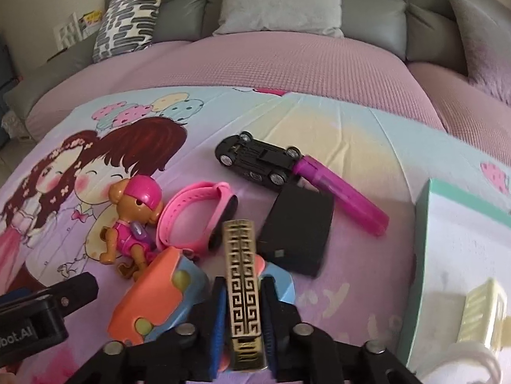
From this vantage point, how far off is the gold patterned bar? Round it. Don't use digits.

Four inches.

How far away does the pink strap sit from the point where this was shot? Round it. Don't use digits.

Seven inches.

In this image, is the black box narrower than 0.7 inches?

No.

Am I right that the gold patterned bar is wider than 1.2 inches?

No.

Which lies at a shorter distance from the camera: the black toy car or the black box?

The black box.

